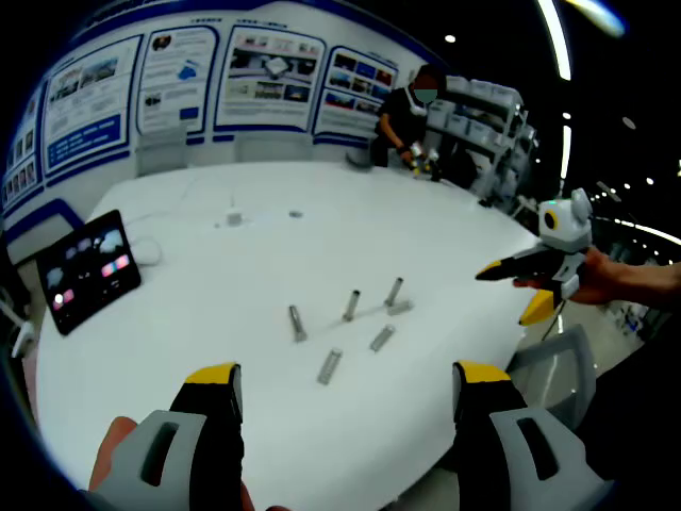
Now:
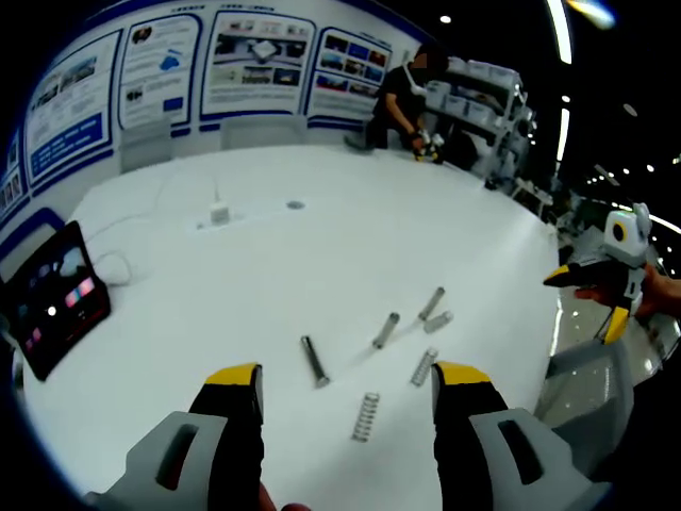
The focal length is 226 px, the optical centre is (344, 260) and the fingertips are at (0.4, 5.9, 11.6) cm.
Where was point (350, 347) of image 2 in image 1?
[325, 317]
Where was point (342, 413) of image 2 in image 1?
[312, 362]
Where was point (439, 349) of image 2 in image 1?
[397, 327]
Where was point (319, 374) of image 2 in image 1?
[299, 331]
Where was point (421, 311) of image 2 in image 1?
[387, 298]
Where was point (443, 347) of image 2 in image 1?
[402, 327]
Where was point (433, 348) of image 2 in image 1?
[391, 325]
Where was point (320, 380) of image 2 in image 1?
[299, 335]
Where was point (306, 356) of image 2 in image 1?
[290, 319]
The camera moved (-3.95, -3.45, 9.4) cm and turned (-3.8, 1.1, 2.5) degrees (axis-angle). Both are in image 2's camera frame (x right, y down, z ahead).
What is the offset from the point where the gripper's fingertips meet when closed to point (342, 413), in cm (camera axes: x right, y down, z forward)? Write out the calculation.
In image 1: (312, 362)
Lens distortion: too large to triangulate
Depth by eye ≈ 18.6 cm
Right of the camera ≈ -0.2 cm
Down from the camera ≈ 15.0 cm
From the fingertips = (right, down, depth) − fingertips = (-0.2, 15.0, 18.6) − (0.4, 5.9, 11.6) = (-0.6, 9.1, 7.0) cm
Would closing now pinch that exact spot? no
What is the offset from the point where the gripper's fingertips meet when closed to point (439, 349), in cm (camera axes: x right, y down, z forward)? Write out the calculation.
In image 1: (397, 327)
Lens distortion: too large to triangulate
Depth by eye ≈ 26.5 cm
Right of the camera ≈ 12.7 cm
Down from the camera ≈ 11.8 cm
From the fingertips = (right, down, depth) − fingertips = (12.7, 11.8, 26.5) − (0.4, 5.9, 11.6) = (12.3, 5.9, 14.9) cm
Would closing now pinch that exact spot? no
